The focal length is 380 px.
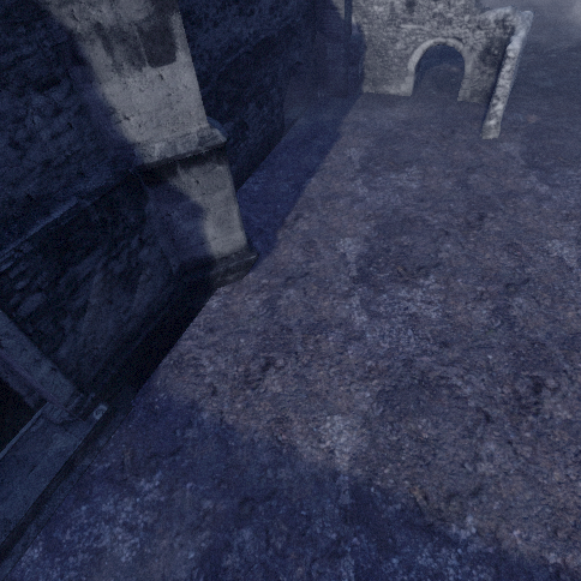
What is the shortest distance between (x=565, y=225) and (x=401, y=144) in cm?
392

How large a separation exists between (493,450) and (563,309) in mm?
2453

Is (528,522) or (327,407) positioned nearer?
(528,522)

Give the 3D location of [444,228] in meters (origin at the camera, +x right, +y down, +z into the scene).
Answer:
(2.72, -1.11, 6.85)

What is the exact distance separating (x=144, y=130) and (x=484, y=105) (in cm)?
914

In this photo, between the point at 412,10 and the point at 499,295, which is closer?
the point at 499,295

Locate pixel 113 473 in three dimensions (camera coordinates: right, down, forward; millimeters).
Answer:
(-2087, 2139, 4536)

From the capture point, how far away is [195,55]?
20.0 feet

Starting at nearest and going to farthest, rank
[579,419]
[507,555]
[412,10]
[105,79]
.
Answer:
[507,555], [105,79], [579,419], [412,10]

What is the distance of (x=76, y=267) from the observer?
4.25 metres

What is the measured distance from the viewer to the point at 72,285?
4.27 metres

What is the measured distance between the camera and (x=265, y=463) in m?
4.46

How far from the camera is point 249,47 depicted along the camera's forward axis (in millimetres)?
7380

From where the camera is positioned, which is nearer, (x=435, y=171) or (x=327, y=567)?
(x=327, y=567)

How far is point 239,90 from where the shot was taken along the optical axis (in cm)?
745

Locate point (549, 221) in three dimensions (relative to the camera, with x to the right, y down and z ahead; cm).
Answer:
(443, -120, 671)

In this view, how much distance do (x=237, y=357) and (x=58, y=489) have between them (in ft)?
8.40

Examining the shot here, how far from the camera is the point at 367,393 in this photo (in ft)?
16.1

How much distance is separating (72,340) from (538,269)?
6.61m

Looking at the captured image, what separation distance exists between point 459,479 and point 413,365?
1.38 meters

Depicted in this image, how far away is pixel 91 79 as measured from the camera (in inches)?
157

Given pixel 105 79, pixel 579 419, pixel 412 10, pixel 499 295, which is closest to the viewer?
pixel 105 79

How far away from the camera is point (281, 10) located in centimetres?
817
